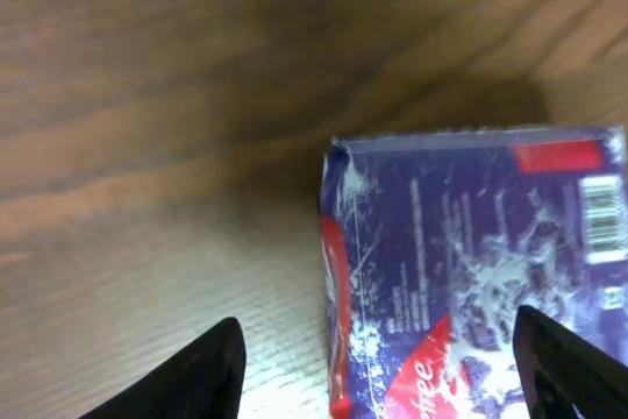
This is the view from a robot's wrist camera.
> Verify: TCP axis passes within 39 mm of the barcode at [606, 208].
no
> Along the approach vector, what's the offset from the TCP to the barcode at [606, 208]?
It's 5.9 cm.
